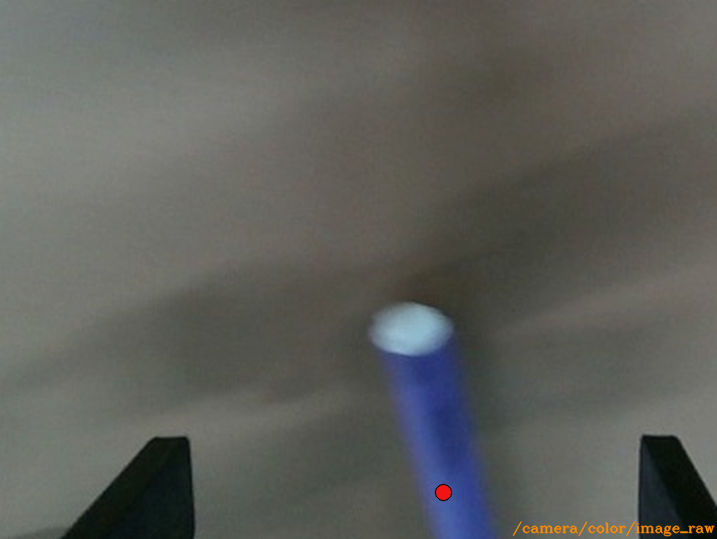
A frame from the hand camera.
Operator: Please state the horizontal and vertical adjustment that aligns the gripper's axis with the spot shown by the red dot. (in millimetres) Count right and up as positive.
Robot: [+5, -21]
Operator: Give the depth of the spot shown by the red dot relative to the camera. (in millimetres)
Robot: 188
